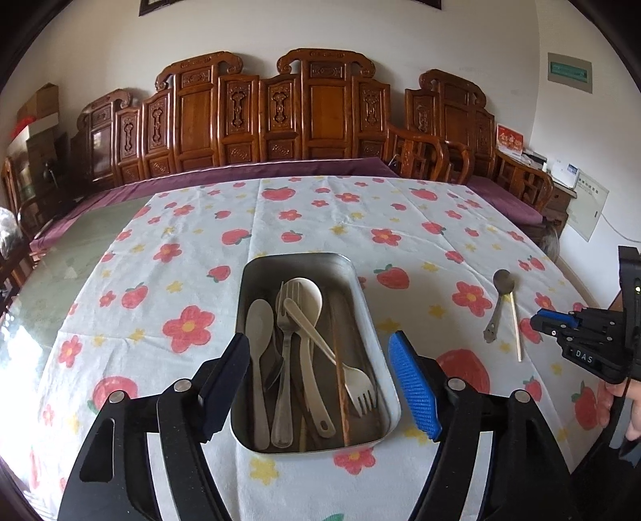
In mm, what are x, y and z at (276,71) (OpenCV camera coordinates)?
(-230, -1066, 965)

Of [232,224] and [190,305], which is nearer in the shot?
[190,305]

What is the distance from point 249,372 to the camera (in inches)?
8.49

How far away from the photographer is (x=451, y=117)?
112.6cm

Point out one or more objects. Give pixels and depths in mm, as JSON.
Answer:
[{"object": "tray", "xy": [359, 297], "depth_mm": 247}]

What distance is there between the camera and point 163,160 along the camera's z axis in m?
1.069

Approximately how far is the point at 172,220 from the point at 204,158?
87.4 centimetres

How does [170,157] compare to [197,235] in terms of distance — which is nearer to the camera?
[197,235]

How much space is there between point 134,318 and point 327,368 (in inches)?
10.38

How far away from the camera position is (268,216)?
1.531ft

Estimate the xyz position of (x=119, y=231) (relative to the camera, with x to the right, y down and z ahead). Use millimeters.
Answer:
(-473, -98, 435)

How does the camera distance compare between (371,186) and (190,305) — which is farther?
(371,186)

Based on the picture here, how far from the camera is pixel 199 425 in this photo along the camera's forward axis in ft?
0.197

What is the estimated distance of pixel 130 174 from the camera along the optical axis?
1055 millimetres

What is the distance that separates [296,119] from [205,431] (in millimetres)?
1329

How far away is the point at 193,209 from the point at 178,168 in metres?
0.896

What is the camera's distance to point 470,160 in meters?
0.734

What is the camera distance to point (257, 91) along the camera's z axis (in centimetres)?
99.0
